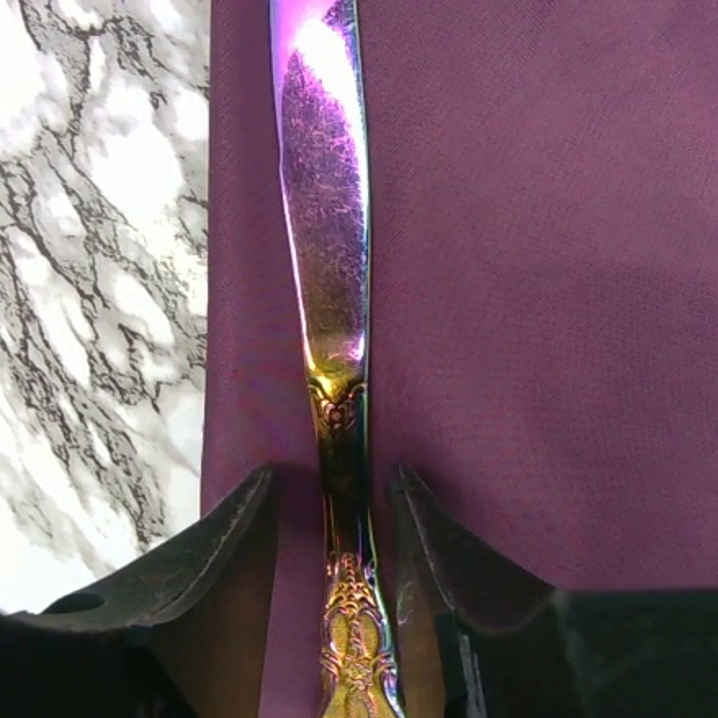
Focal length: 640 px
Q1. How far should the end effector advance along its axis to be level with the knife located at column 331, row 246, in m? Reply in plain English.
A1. Along the tool axis, the knife located at column 331, row 246 sits beyond the tool tip by 0.031 m.

